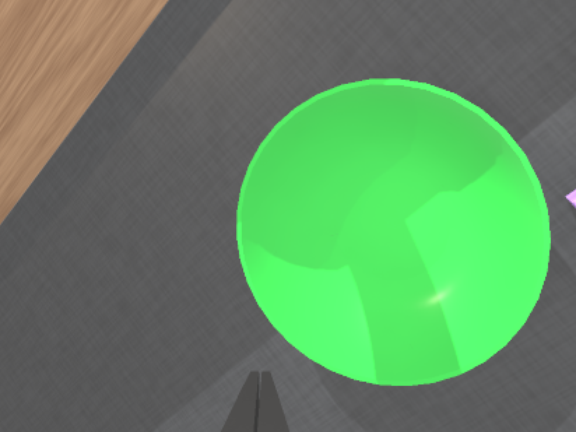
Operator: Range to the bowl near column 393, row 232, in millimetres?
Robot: 329 mm
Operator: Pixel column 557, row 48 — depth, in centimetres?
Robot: 28.2 cm
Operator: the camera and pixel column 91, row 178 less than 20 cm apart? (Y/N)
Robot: N
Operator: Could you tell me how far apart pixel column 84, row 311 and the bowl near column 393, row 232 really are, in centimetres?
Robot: 29.1 cm
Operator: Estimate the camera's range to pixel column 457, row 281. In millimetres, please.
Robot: 313 mm
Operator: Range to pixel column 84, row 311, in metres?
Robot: 0.448 m
